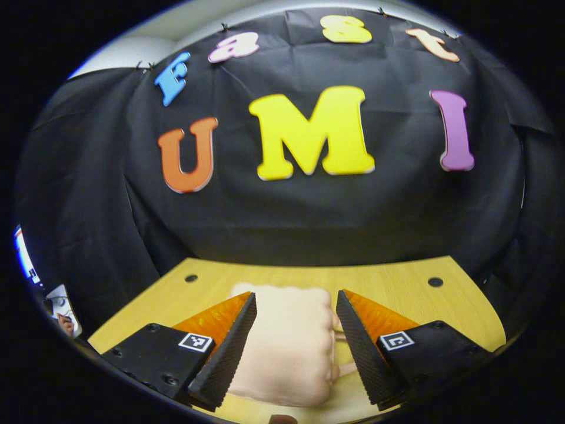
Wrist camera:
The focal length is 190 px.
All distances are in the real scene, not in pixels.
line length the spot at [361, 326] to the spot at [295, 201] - 46.2cm
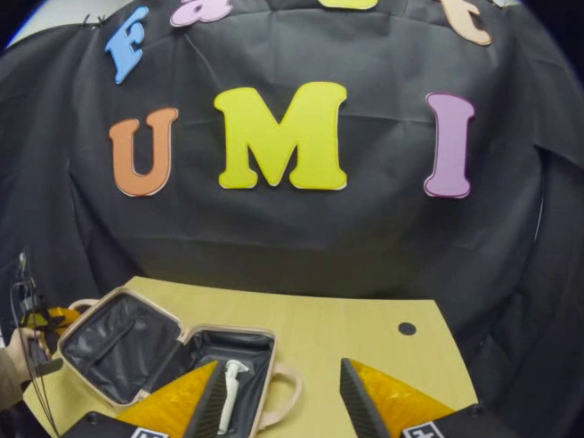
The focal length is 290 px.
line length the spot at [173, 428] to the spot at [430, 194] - 78.1cm
